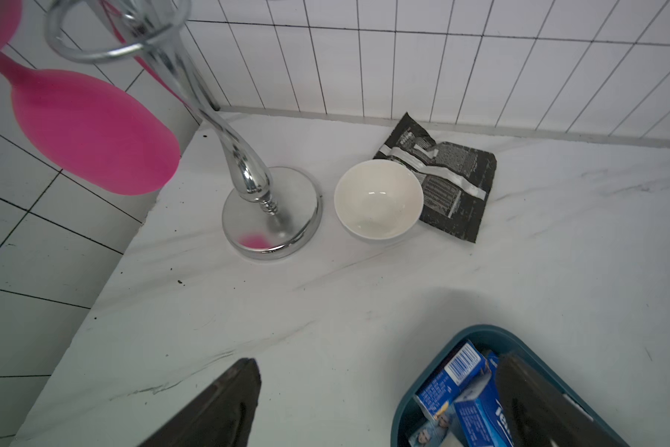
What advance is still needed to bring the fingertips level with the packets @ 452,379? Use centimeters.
9.0 cm
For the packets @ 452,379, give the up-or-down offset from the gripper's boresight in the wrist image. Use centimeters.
down by 14.5 cm
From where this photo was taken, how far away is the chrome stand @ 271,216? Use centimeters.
36.7 cm
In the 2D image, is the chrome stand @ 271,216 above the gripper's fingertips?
yes
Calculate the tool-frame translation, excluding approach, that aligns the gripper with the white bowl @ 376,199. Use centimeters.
right by 1.2 cm and down by 5.3 cm
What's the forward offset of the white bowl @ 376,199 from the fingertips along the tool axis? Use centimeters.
29.3 cm
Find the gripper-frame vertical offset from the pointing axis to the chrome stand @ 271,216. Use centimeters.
down by 6.9 cm
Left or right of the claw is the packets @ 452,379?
right
